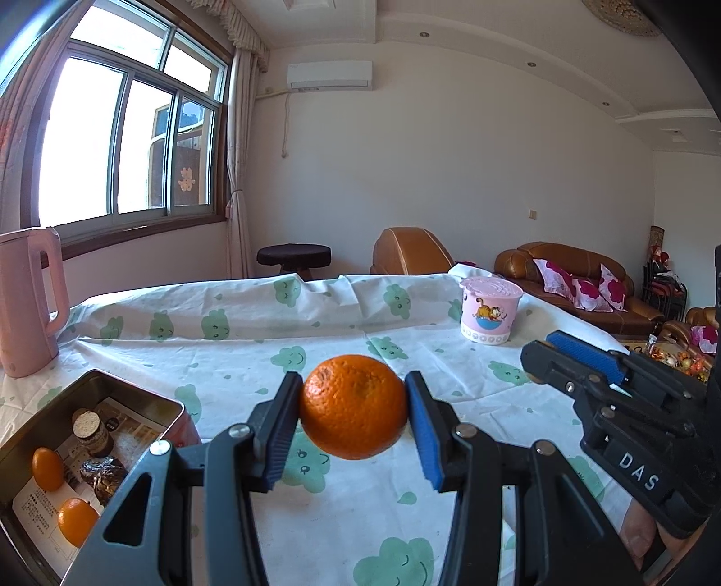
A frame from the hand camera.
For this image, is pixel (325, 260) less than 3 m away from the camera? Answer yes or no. Yes
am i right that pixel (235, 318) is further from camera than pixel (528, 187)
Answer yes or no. No
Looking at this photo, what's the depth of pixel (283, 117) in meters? 2.08 m
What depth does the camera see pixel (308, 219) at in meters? 2.41 m
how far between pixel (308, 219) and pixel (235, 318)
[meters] 2.21 m
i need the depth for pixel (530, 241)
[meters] 2.36 m
